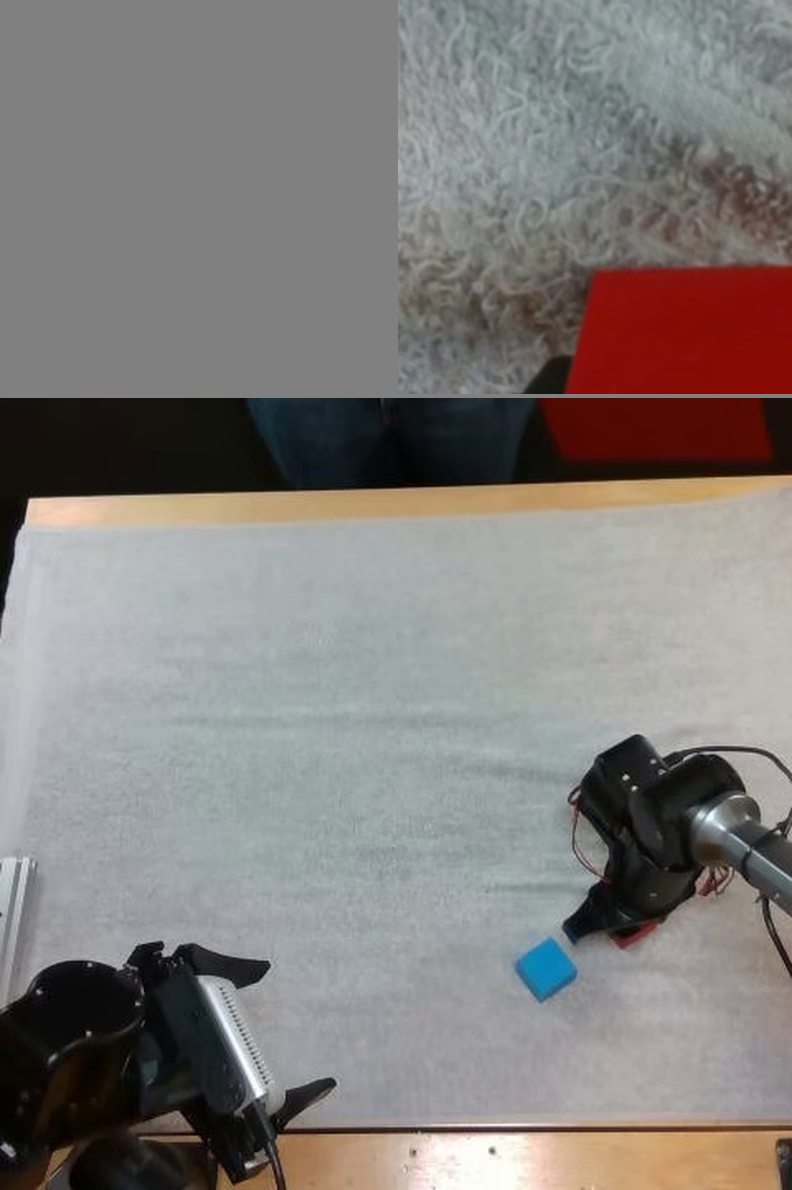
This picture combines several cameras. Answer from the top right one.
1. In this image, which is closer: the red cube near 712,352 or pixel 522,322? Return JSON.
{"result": "red cube near 712,352"}
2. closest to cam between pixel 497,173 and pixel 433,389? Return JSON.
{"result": "pixel 497,173"}
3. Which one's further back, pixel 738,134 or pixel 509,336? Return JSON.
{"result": "pixel 509,336"}
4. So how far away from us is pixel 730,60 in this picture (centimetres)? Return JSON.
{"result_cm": 10.4}
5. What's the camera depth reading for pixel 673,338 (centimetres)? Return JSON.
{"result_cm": 9.4}
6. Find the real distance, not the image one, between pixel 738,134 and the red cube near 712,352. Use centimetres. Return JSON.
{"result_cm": 3.6}
